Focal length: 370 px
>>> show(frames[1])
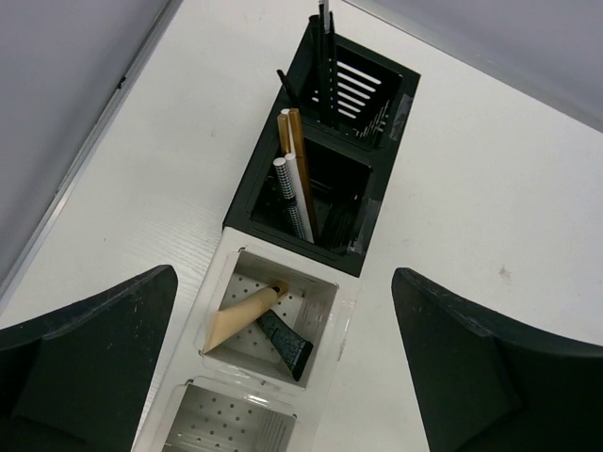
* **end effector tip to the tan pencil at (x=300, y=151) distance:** 6.1 in
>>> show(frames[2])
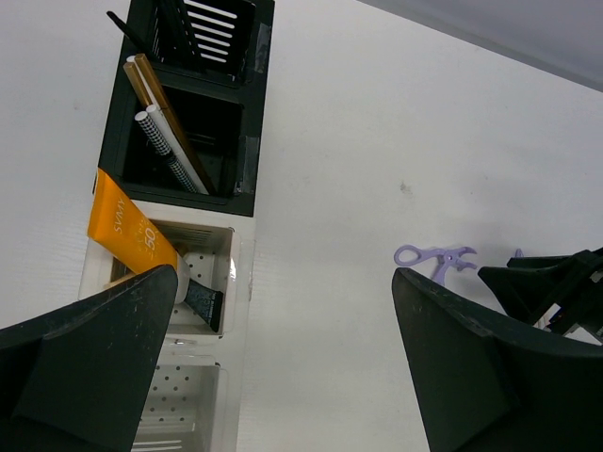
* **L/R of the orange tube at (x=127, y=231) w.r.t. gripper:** left
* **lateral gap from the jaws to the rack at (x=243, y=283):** left by 1.3 in
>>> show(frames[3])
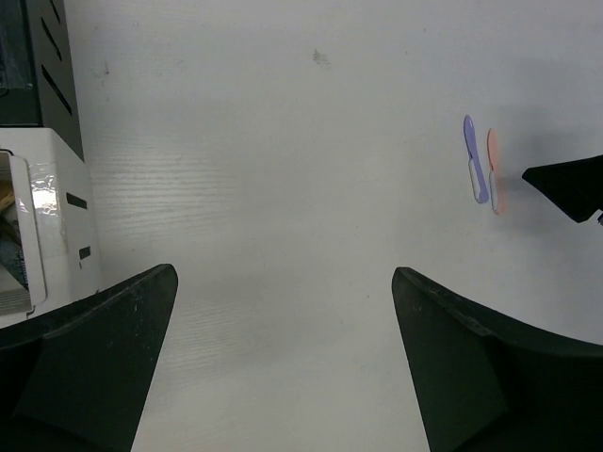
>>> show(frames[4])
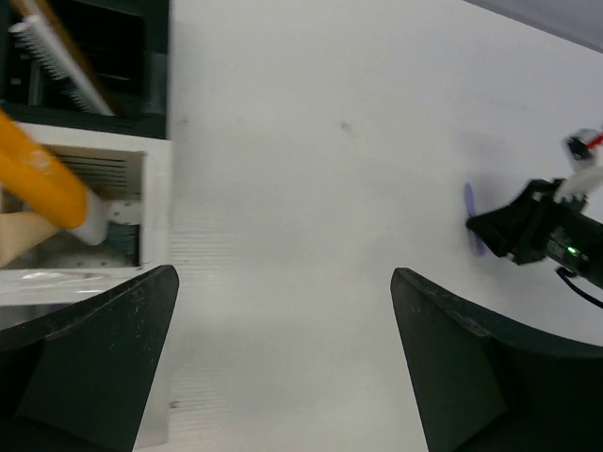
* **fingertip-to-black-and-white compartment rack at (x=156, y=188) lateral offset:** left by 3.3 in
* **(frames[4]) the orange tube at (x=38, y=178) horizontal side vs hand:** left
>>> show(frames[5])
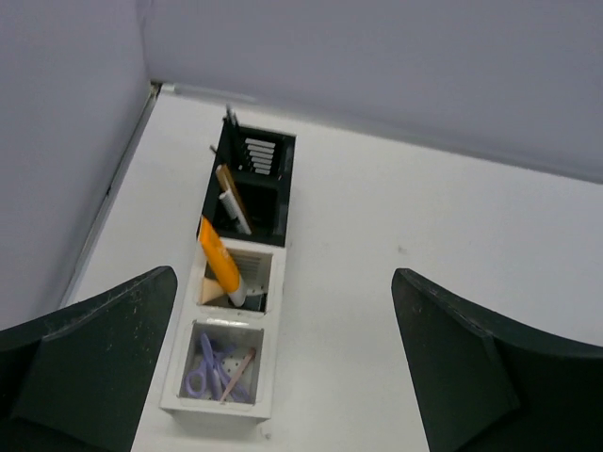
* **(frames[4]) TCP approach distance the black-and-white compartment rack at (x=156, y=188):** 3.4 in
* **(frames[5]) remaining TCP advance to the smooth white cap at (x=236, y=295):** 5.3 in
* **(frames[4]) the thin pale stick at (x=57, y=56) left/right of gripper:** left
